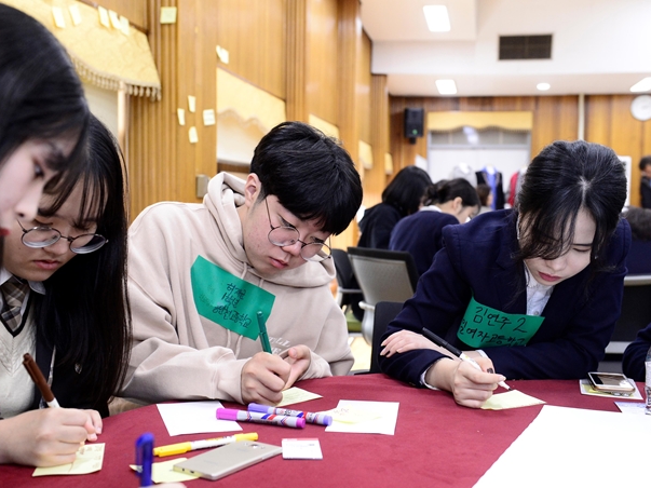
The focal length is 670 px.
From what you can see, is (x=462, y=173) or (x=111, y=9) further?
(x=462, y=173)

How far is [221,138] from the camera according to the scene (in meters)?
4.52

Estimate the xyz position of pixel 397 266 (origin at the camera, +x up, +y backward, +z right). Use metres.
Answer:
(-0.11, -3.22, 0.35)

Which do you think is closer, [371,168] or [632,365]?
[632,365]

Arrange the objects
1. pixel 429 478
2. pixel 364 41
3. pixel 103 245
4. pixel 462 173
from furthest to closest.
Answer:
pixel 462 173 → pixel 364 41 → pixel 103 245 → pixel 429 478

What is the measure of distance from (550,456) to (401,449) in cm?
23

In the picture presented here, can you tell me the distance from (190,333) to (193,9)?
8.54 ft

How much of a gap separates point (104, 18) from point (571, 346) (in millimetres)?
2496

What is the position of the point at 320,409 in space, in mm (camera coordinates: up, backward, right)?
(-315, -1269, -10)

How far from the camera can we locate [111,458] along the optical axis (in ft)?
3.24

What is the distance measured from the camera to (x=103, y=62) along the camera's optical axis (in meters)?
3.03

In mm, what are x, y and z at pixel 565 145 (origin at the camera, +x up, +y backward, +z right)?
(234, -1576, 567)

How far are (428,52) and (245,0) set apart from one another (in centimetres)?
516

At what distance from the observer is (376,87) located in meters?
9.72

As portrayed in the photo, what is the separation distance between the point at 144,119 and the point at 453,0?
4.95 m

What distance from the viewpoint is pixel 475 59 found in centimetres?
925

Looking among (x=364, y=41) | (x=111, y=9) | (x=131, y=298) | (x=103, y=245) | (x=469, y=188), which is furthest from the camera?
(x=364, y=41)

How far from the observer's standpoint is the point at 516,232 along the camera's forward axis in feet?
5.49

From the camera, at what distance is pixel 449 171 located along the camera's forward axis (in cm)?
1153

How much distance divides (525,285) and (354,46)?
259 inches

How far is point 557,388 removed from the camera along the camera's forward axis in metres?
1.49

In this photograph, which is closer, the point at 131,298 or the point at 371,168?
the point at 131,298

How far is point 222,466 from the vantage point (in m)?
0.93
